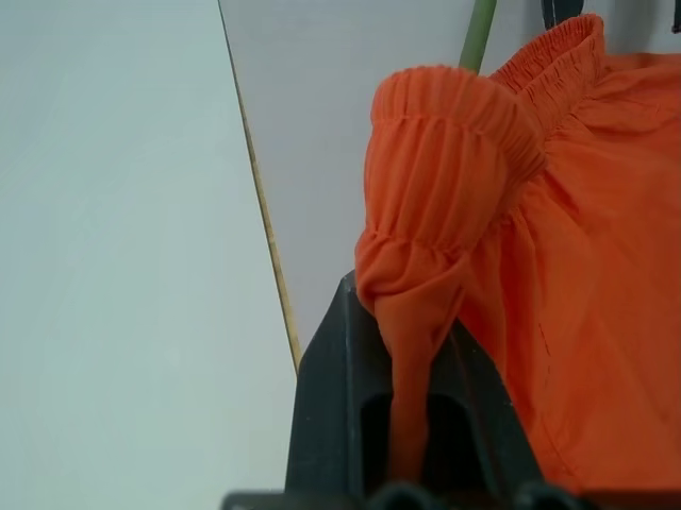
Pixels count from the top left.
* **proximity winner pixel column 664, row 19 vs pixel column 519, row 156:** Pixel column 519, row 156.
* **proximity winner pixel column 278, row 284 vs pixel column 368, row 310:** Pixel column 368, row 310.
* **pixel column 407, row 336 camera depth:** 2.5 inches.
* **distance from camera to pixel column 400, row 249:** 2.6 inches.
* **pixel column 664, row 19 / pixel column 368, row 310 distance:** 10.2 inches.
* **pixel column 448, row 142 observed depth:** 2.6 inches.
